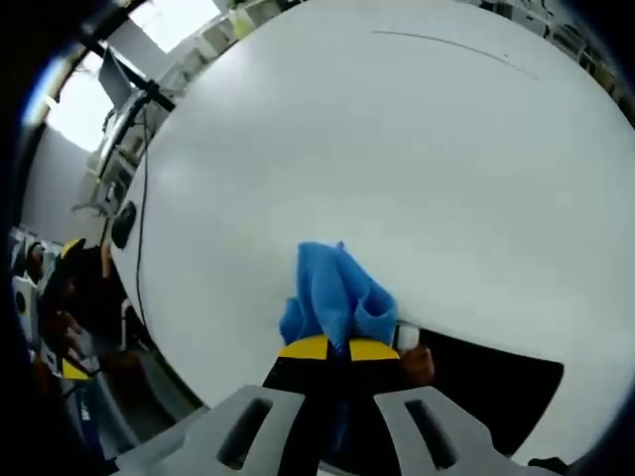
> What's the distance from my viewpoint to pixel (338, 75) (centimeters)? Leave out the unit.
19.5
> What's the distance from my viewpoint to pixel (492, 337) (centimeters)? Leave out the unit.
10.3
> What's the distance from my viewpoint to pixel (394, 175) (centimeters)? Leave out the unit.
14.9
